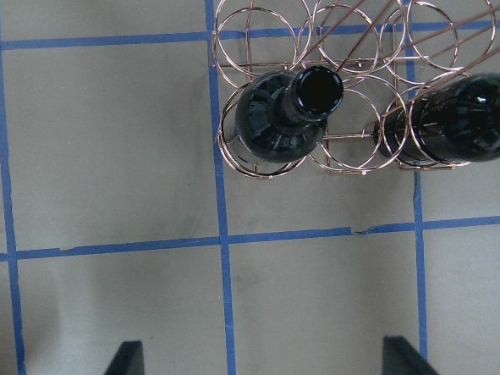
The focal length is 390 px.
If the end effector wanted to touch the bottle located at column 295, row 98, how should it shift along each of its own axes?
right: 2.2 cm, up: 10.9 cm and forward: 6.0 cm
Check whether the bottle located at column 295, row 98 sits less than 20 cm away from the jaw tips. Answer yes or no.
yes
